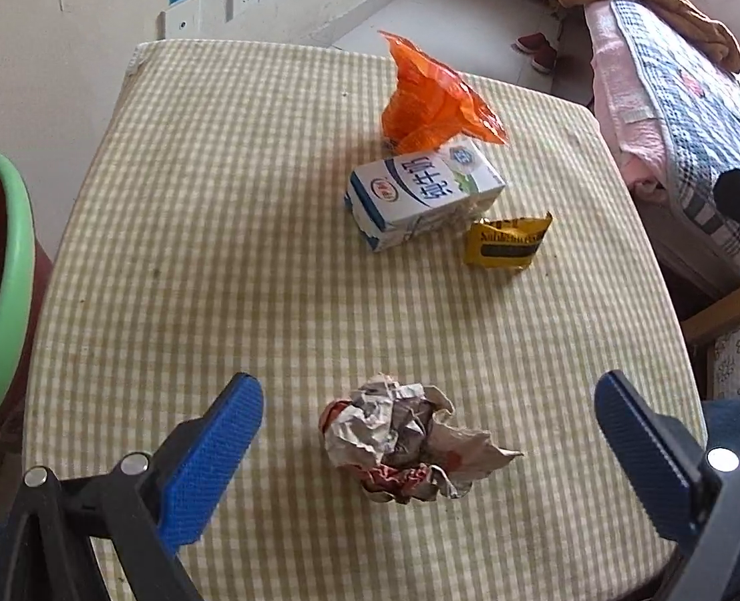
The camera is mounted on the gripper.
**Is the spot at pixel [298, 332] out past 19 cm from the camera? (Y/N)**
Y

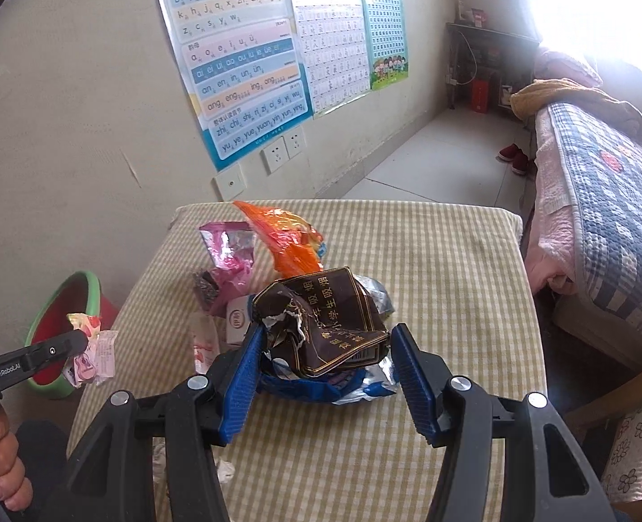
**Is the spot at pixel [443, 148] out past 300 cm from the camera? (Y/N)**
N

